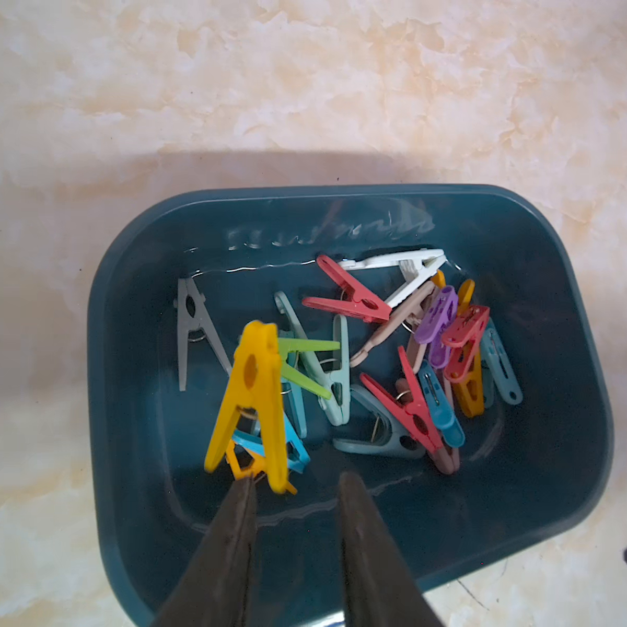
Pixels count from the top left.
Input: Tell me whether the yellow clothespin at (x=251, y=390) is left or right of the end effector. Tell me briefly.
Output: Compared with the jaws, the yellow clothespin at (x=251, y=390) is off to the left.
Input: which way to nudge the arm for the grey clothespin at (x=188, y=301), left or right
Tell me briefly.
Output: To line up with the grey clothespin at (x=188, y=301), the gripper must shift left.
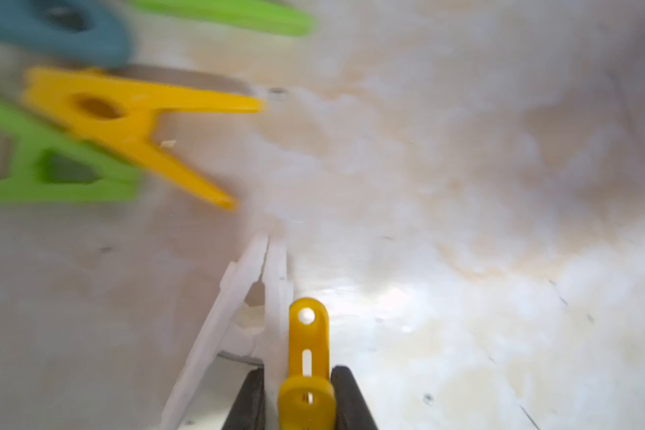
Input: Tell me whether the green clothespin at (x=32, y=185) is left or right of the end effector. Tell me briefly.
Output: Compared with the jaws, the green clothespin at (x=32, y=185) is off to the left.
